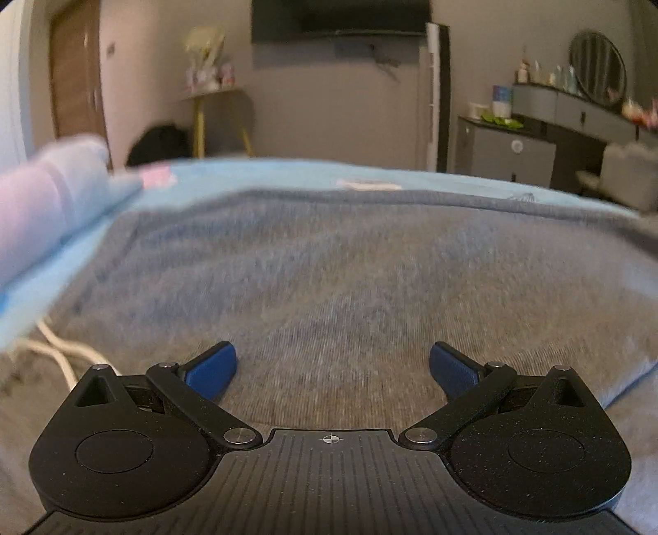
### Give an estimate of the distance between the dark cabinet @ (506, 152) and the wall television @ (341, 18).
1033 millimeters.

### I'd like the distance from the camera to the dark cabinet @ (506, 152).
1046 millimeters.

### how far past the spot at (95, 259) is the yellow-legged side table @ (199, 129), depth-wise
1133 millimeters.

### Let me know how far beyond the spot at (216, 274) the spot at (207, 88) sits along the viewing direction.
1065 millimeters.

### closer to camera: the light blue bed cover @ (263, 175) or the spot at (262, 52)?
The light blue bed cover @ (263, 175).

